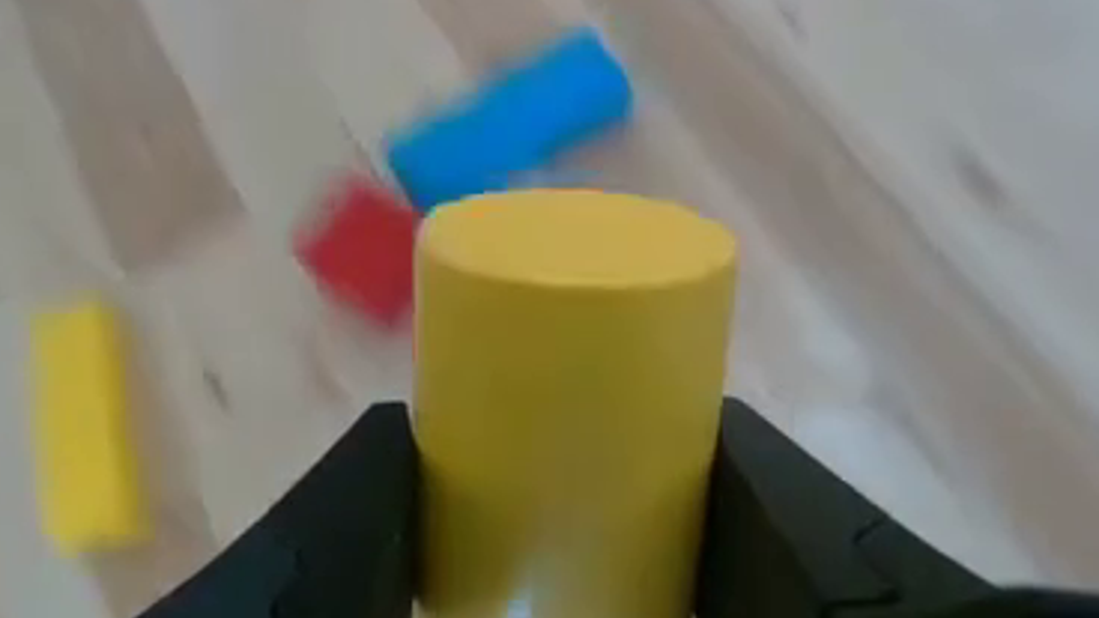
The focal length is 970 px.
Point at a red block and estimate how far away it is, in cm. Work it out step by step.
Position in the image: (356, 249)
Edges: (336, 300), (402, 204)
Span in the image = √((402 − 336)² + (300 − 204)²) = 116 px
Actual span ≈ 3.4 cm
Distance from the camera = focal length × actual span / span in the image = 970 × 3.4 / 116 = 28.4 cm
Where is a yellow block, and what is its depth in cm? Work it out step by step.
Position in the image: (85, 422)
Edges: (65, 309), (99, 548)
Span in the image = √((99 − 65)² + (548 − 309)²) = 241 px
Actual span ≈ 7.6 cm
Distance from the camera = focal length × actual span / span in the image = 970 × 7.6 / 241 = 30.6 cm
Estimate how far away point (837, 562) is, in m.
0.07
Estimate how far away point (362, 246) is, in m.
0.28
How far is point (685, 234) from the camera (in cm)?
9.1
